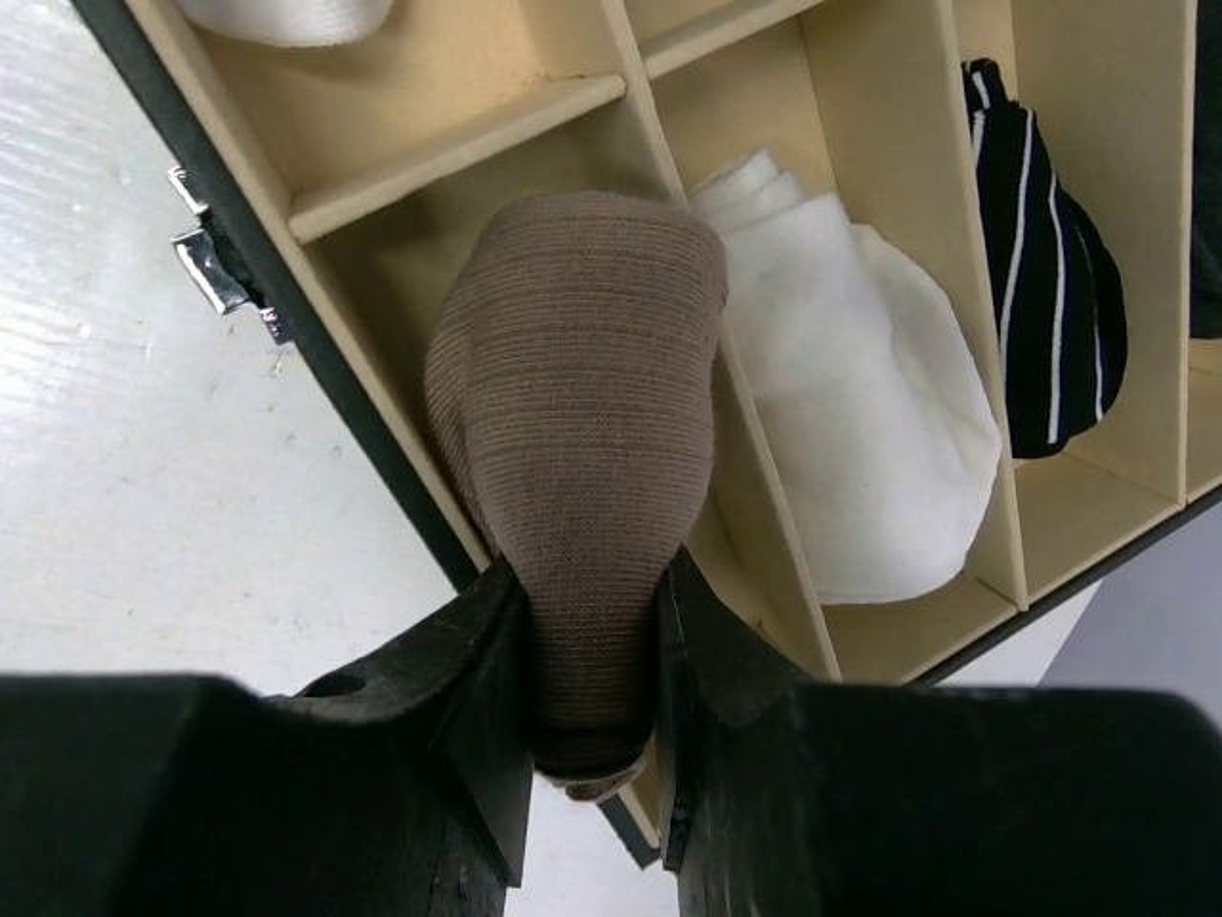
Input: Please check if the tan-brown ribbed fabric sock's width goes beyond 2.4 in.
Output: No
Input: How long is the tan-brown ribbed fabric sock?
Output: I'd guess 4 in.
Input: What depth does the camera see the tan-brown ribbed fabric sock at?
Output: 4 in, roughly.
